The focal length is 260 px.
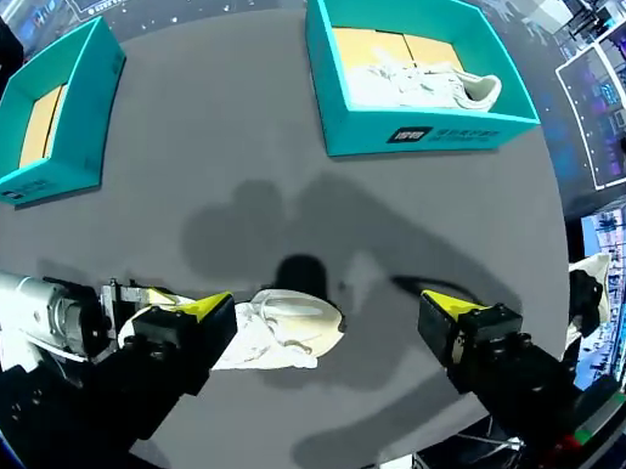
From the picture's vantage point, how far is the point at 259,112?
377 millimetres

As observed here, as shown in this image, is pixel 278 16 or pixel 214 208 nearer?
pixel 214 208

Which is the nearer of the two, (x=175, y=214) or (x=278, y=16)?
(x=175, y=214)

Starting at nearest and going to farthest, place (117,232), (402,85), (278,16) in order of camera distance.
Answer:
(402,85) → (117,232) → (278,16)

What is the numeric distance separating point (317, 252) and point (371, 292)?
10.1 centimetres

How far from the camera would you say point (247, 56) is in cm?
38.1

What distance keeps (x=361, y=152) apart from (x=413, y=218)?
0.134m

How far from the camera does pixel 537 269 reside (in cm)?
41.7

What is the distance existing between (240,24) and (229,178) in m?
0.341

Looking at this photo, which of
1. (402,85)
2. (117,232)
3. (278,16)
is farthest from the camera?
(278,16)

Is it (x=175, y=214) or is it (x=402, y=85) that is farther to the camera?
(x=175, y=214)

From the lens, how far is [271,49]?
15.21 inches

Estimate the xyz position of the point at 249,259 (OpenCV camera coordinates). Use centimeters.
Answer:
(-9.0, 3.6, 36.1)

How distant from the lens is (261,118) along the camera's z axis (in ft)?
1.237

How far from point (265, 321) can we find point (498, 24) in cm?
109.1

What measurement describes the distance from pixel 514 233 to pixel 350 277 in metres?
0.365

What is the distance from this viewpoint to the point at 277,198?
0.371m

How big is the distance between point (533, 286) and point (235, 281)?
1.973 ft

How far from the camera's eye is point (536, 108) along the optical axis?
18.48 inches

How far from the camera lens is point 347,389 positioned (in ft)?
1.177

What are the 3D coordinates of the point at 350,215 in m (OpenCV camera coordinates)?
(0.056, -0.028, 0.380)

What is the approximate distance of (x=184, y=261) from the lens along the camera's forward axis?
35.0 cm

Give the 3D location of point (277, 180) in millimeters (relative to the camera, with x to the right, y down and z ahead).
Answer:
(-53, -79, 373)
